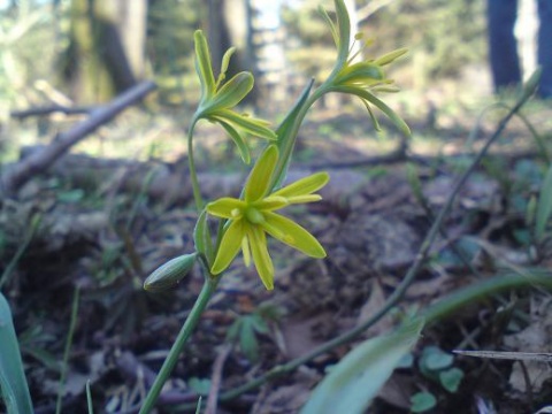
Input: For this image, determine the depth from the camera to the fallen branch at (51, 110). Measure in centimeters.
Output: Around 115.8 centimeters
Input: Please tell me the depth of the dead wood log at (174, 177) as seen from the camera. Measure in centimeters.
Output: Around 91.8 centimeters
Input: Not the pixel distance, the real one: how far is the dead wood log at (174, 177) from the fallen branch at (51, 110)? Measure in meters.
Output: Around 0.334 meters
